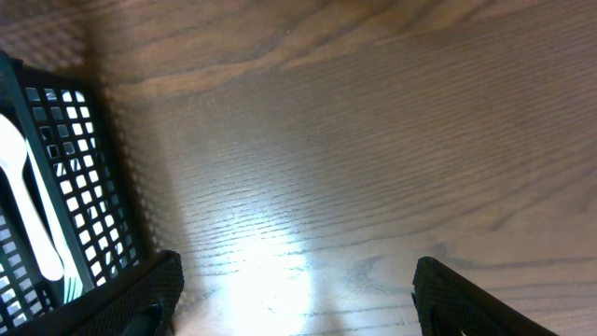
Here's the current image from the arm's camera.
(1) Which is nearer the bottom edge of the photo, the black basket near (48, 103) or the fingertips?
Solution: the fingertips
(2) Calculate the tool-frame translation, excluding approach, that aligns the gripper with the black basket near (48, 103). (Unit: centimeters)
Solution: left 16.3 centimeters; up 2.7 centimeters
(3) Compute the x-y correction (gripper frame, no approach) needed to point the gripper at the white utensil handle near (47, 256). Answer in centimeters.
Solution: left 22.8 centimeters; down 11.7 centimeters
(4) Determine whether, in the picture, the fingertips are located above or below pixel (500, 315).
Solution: above
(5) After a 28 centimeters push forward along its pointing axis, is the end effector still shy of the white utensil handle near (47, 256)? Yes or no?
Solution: no
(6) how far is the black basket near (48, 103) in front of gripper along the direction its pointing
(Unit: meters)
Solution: ~0.123 meters
